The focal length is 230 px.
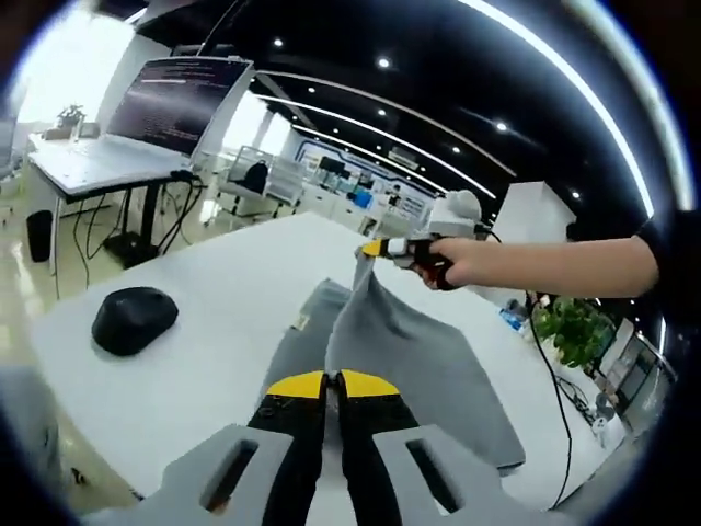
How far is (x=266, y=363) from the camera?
21.4 cm

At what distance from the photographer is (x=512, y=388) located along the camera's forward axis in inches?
13.47

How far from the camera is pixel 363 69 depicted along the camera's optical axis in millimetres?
2605

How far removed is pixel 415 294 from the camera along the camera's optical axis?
0.647 metres

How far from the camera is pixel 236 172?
2.472m

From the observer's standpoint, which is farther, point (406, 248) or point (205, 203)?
point (205, 203)

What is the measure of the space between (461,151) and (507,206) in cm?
150.4

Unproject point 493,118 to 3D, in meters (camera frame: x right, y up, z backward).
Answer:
(2.167, 2.108, -2.286)

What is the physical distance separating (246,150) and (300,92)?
3.059m

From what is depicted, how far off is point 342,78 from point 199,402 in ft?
14.506

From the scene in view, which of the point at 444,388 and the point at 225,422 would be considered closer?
the point at 225,422

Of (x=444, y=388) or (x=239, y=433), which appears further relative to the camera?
(x=444, y=388)

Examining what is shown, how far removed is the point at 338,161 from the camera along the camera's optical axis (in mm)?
5563

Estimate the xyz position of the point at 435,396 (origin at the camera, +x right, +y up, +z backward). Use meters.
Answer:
(0.126, -0.176, -0.261)

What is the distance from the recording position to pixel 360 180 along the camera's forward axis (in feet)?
18.520

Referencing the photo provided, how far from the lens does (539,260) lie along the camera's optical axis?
0.175 metres

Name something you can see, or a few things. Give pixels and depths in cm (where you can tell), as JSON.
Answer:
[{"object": "laptop", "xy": [142, 126]}, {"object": "white table", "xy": [208, 307], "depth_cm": 24.2}, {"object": "mouse", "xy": [134, 320]}, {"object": "potted plant", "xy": [564, 329]}, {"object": "dark ceiling", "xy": [460, 66]}]

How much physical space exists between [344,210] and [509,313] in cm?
222.2
